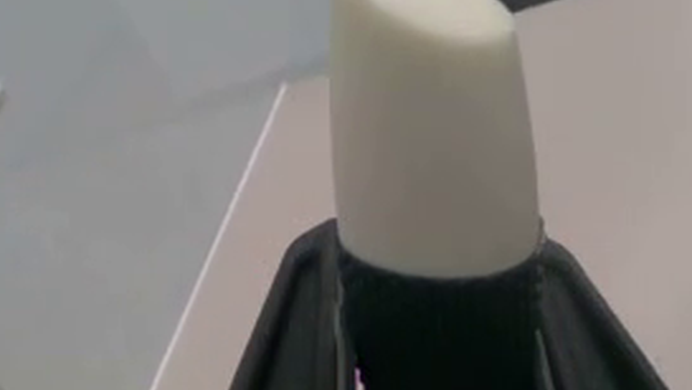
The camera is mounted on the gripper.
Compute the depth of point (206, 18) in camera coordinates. 0.933 m.
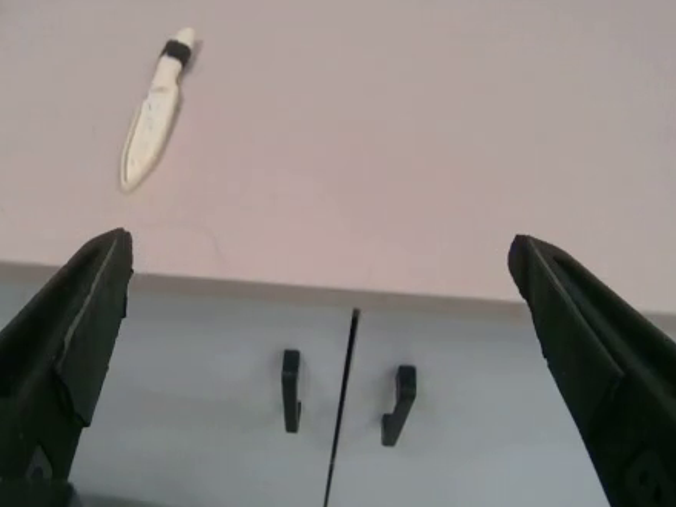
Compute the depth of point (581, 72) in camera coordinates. 0.422 m.
